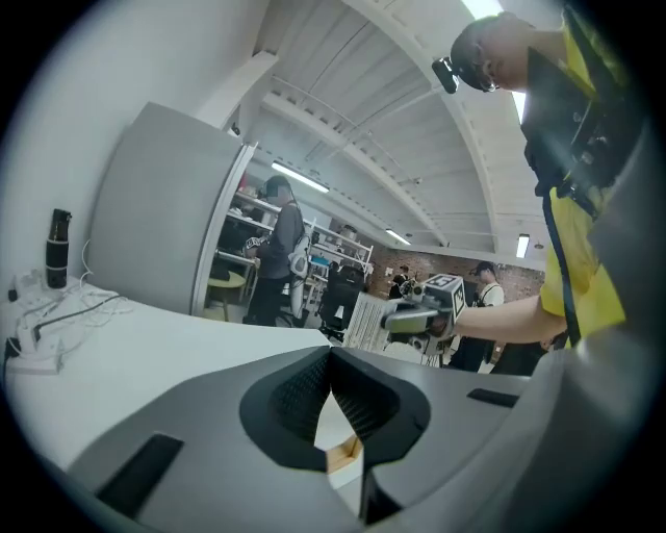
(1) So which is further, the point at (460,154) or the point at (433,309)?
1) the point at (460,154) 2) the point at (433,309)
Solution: 1
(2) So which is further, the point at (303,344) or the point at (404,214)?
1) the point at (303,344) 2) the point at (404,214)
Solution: 2
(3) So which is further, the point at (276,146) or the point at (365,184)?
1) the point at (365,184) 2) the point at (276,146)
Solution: 1
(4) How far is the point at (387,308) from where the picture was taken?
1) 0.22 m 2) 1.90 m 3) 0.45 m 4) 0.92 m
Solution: 1
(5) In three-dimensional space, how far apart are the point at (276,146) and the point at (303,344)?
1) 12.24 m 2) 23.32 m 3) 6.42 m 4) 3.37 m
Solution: 4
